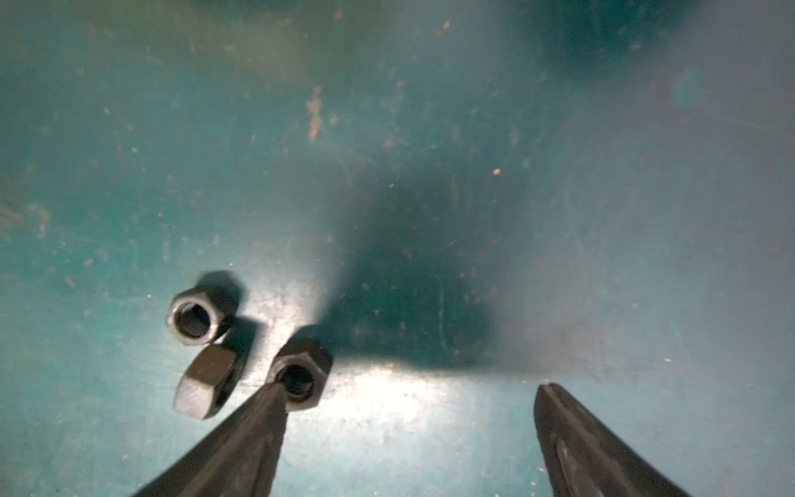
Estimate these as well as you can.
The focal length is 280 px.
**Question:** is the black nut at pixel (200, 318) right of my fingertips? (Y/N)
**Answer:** N

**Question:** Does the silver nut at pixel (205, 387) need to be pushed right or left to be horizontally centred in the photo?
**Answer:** right

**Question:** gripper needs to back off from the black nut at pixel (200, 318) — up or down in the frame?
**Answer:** down

